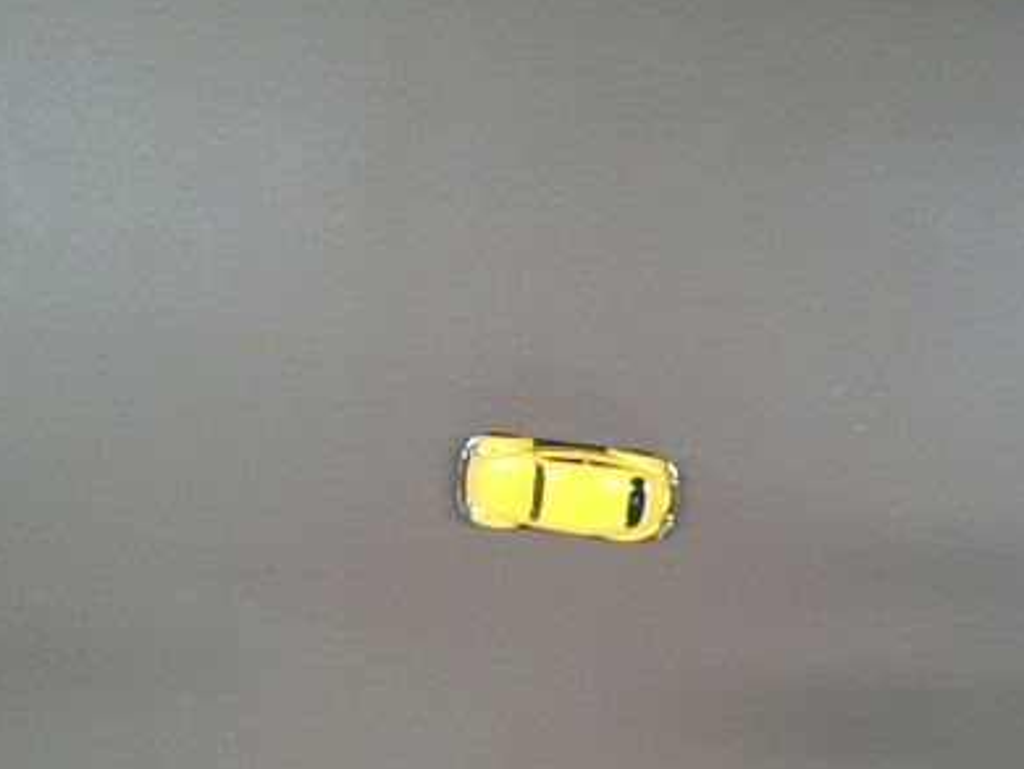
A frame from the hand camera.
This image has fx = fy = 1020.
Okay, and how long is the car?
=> 112mm
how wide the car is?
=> 44mm
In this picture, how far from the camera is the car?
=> 507mm
